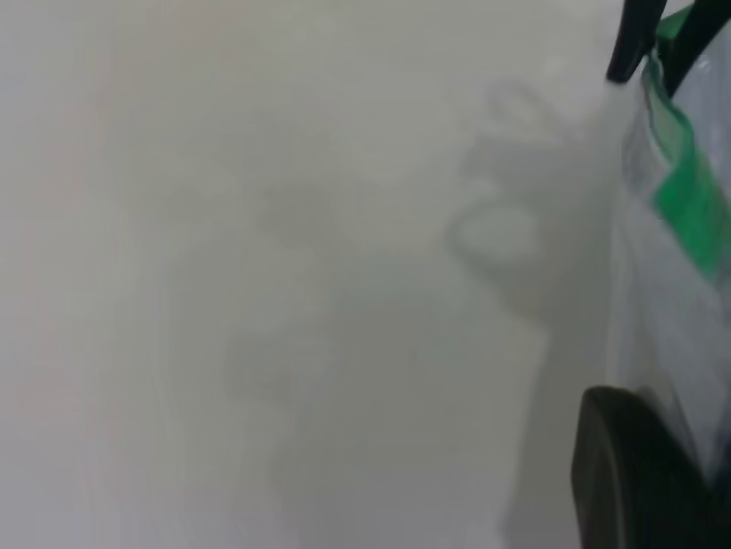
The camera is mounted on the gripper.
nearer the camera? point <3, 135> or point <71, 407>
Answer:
point <71, 407>
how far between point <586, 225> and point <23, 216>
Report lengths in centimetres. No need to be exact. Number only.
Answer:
32
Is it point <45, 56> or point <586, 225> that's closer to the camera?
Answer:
point <586, 225>
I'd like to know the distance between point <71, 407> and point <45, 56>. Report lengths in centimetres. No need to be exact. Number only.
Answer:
26
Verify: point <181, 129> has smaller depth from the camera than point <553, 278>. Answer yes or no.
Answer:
no
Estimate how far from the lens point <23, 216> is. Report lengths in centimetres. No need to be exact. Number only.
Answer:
41
